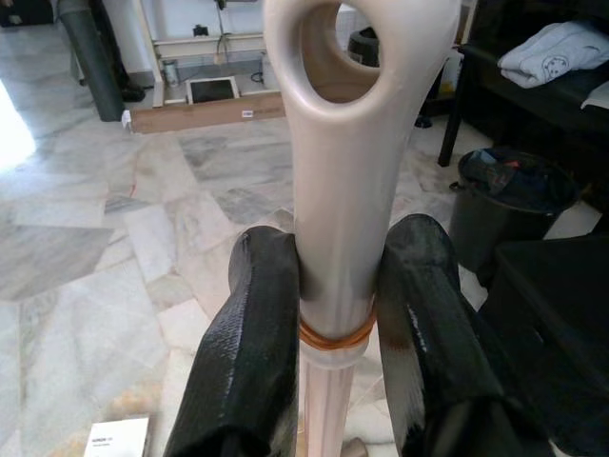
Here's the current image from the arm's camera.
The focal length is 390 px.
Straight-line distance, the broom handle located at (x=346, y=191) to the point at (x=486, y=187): 1.03 m.
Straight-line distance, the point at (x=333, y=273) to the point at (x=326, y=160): 0.03 m.
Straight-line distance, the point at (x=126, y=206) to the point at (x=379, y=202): 1.44 m.
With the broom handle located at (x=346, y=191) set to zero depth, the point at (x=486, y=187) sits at 0.92 m.
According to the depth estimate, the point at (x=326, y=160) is 0.07 m from the camera.
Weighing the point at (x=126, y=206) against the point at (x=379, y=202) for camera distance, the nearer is the point at (x=379, y=202).
